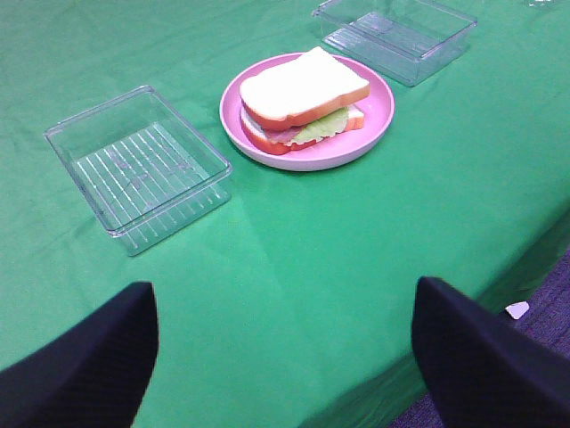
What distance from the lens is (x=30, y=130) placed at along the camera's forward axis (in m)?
0.571

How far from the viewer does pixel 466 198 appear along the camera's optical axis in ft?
1.520

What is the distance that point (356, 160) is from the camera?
1.662ft

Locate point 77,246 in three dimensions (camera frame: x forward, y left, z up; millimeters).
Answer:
(446, 207, -52)

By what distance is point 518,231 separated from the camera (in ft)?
1.436

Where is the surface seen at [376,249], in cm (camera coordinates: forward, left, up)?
(42.7, -9.0, -5.3)

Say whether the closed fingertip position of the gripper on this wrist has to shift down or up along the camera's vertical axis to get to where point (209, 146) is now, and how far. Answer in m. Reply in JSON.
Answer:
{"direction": "up", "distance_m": 0.082}

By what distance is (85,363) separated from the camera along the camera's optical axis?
0.081m

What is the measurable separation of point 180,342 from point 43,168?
29.2 cm

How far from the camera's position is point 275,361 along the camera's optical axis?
360mm

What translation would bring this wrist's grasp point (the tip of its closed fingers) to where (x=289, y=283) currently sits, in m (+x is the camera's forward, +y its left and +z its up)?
(0.285, -0.006, -0.051)

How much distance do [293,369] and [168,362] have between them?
10.3 centimetres

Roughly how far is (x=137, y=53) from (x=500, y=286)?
589 millimetres

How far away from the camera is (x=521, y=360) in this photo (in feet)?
0.255

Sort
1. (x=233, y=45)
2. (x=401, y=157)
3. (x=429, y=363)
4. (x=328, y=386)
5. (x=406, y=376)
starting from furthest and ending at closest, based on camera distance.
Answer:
(x=233, y=45), (x=401, y=157), (x=406, y=376), (x=328, y=386), (x=429, y=363)

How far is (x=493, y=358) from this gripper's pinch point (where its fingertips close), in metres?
0.056

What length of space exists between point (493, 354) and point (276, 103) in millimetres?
436

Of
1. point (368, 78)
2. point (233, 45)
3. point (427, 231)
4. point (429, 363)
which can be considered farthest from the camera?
point (233, 45)

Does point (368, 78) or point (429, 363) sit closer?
point (429, 363)

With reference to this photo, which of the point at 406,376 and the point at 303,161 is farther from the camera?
the point at 303,161

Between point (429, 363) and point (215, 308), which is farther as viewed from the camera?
point (215, 308)

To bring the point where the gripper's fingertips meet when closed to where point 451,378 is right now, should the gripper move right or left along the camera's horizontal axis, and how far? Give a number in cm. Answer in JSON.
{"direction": "right", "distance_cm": 3.7}

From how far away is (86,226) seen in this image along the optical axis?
0.462 metres

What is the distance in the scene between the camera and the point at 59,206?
48.3 centimetres

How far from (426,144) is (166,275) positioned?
326 mm

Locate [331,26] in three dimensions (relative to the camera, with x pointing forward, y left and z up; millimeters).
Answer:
(658, -72, 251)

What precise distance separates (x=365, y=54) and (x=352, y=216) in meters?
0.285
